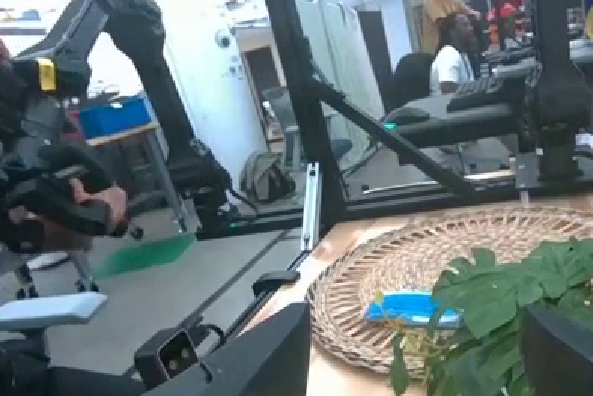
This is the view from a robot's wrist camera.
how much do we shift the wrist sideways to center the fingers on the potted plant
Right 3.4 in.
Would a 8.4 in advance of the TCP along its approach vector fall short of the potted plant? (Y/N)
N.
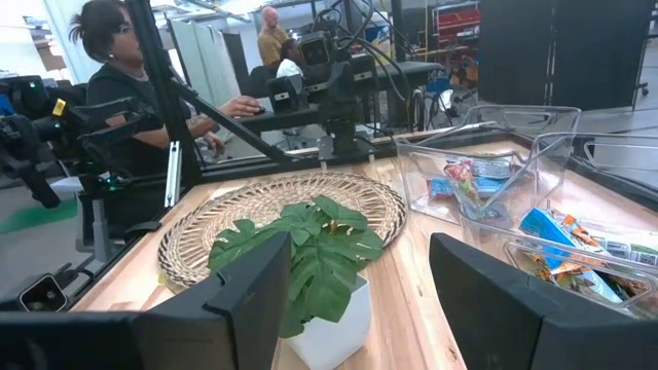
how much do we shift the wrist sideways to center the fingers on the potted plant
Left 0.6 in.
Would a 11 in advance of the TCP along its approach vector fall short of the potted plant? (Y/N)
N.
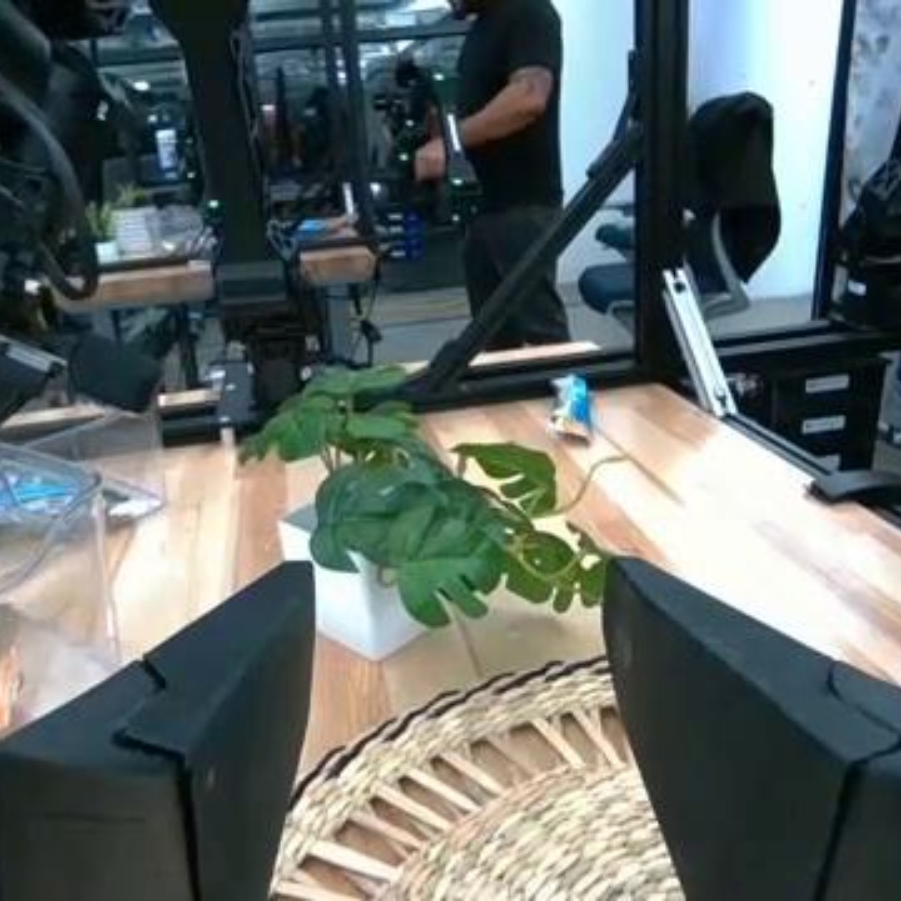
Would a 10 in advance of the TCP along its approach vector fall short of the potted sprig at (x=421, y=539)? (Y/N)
N.
